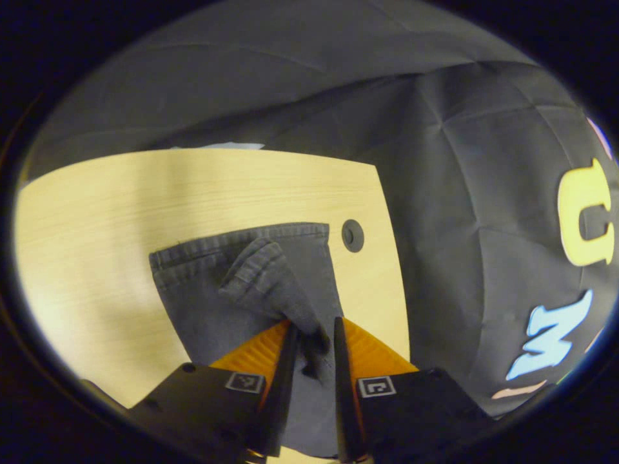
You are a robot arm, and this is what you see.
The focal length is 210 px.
Quick one: depth of the point at (389, 160) (centimeters)?
66.9 centimeters
Looking at this photo, what's the depth of the point at (163, 281) (centimeters)?
14.8 centimeters
What is the depth value of the lifted cuff seen at (260, 271) (centimeters)?
16.6 centimeters
Need to know the nearer one: the point at (291, 100) or the point at (243, 175).
The point at (243, 175)
Quick check: how far is the lifted cuff seen at (260, 271) from the point at (243, 175) (centimeters)?
13.8 centimeters
How far is the point at (291, 100) located from the point at (467, 312) (centimeters)?
113.5 centimeters
How far apart, point to point, are the point at (214, 343) and the point at (163, 281) (centimeters)?
7.9 centimeters
